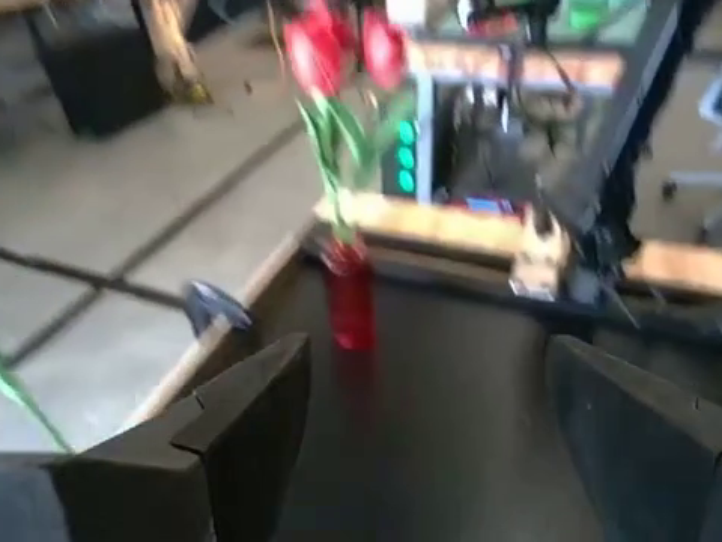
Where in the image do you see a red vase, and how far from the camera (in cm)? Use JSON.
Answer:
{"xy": [345, 301], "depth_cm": 50.8}

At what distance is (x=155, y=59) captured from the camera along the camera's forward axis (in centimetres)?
364.4

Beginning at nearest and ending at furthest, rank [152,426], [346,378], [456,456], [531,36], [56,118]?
[152,426] → [456,456] → [346,378] → [531,36] → [56,118]

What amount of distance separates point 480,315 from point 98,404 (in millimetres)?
1465

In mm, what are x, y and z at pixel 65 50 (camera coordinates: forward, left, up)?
(2918, 1706, 1276)

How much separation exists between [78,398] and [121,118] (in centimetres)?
232.3

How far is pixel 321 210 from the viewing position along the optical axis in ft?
2.482

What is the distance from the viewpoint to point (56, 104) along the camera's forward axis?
3535mm

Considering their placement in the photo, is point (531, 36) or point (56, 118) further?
point (56, 118)

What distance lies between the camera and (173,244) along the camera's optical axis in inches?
89.99

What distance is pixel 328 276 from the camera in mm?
499

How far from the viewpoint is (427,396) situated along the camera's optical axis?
488 millimetres

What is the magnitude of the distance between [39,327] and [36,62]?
2.119 metres

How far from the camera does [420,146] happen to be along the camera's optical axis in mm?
1628

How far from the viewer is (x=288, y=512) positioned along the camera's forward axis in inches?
16.10

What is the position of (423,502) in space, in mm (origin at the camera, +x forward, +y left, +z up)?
(406, -53, -195)

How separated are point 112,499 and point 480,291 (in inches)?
22.92

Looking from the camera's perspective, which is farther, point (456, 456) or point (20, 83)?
point (20, 83)
